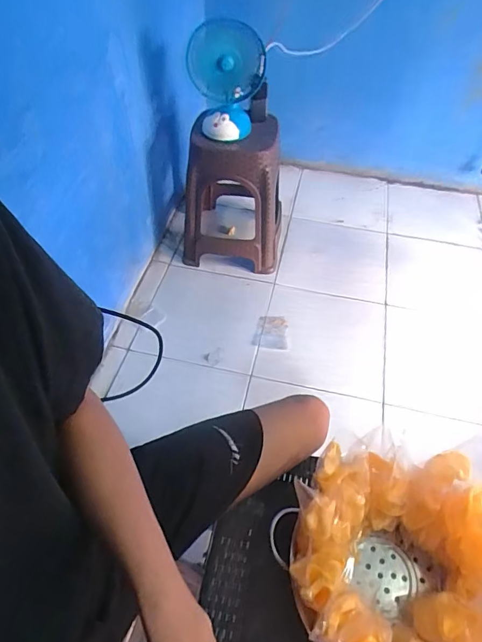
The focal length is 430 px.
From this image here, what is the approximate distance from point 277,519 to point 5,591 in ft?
1.30

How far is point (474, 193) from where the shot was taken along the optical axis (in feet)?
6.27

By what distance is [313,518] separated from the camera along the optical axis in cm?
53.1

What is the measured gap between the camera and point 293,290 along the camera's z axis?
1.55 meters

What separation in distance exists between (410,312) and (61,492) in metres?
1.41

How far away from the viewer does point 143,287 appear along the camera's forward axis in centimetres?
155.1

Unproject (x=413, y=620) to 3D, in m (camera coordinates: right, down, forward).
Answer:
(0.226, 0.393, 0.562)

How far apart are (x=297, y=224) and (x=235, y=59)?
2.385 ft

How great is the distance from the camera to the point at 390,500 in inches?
23.04

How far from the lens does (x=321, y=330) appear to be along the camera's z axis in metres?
1.46

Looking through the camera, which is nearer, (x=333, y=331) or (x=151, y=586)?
(x=151, y=586)

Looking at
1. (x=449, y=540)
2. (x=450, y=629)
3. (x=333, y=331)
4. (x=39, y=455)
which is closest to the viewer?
(x=39, y=455)

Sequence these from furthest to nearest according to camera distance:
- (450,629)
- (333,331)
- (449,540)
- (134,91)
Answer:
1. (333,331)
2. (134,91)
3. (449,540)
4. (450,629)

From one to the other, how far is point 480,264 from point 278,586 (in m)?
1.49

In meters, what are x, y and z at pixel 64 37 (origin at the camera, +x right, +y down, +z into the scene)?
(-0.414, -0.666, 1.011)

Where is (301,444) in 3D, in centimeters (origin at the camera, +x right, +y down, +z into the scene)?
(9.0, 18.5, 64.2)

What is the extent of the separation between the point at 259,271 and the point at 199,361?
411 millimetres

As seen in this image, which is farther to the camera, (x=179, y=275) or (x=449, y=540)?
(x=179, y=275)

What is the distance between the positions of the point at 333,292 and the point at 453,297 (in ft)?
1.45

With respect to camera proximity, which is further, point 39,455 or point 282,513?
point 282,513

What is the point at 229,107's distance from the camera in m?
1.28

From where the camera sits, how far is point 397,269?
5.365ft

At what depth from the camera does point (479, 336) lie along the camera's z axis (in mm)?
1482
